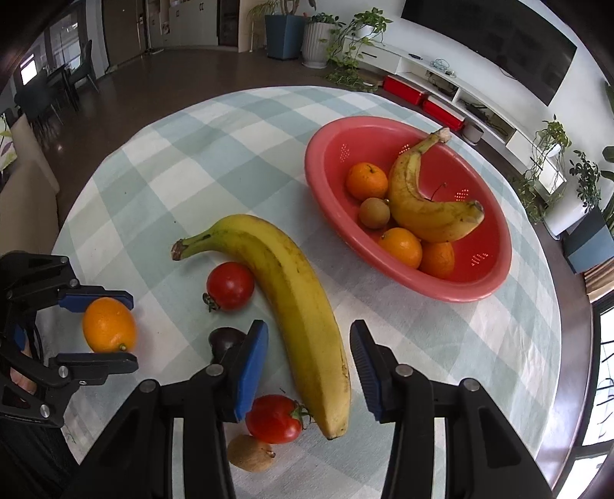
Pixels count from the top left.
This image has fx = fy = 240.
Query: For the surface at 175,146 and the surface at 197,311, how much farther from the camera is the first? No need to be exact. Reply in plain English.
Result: Approximately 7 centimetres.
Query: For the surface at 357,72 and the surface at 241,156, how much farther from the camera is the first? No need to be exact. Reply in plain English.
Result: Approximately 131 centimetres.
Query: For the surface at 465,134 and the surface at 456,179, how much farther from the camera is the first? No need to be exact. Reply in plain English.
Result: Approximately 114 centimetres.
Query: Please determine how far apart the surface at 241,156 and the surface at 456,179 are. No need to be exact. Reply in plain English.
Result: I'd say 23 centimetres.
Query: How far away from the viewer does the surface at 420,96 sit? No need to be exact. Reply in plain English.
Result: 140 centimetres or so.
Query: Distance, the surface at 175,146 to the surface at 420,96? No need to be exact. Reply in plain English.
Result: Just about 204 centimetres.
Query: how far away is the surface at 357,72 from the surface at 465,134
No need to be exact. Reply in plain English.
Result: That's roughly 108 centimetres.
